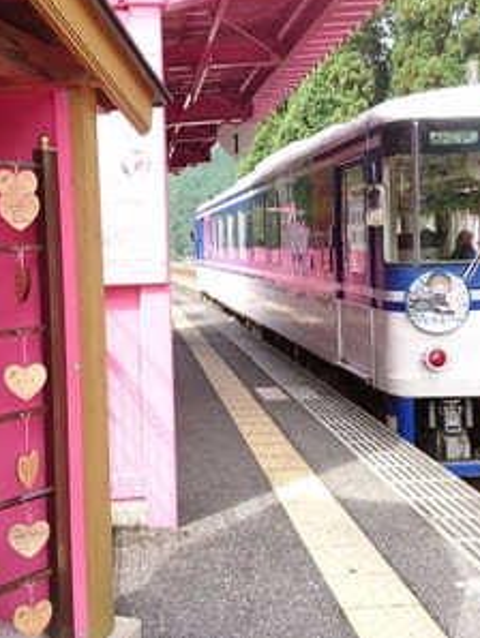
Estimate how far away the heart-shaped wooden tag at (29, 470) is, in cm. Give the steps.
Edge pixels: (28, 451), (27, 489)
Actual size: about 13.5 cm
Apparent size = sqrt((28 - 27)^2 + (489 - 451)^2) = 38 px
Focal length: about 860 px
Distance from the camera = focal length * actual size / apparent size = 860 * 13.5 / 38 = 305.5 cm
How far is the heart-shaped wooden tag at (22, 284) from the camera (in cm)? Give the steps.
Edge pixels: (23, 266), (23, 302)
Actual size: about 13.3 cm
Apparent size = 302 - 266 = 36 px
Distance from the camera = focal length * actual size / apparent size = 860 * 13.3 / 36 = 317.7 cm
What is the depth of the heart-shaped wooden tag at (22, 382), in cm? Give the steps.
Edge pixels: (2, 377), (48, 377)
Actual size: about 16.1 cm
Apparent size = 48 - 2 = 46 px
Distance from the camera = focal length * actual size / apparent size = 860 * 16.1 / 46 = 301.0 cm
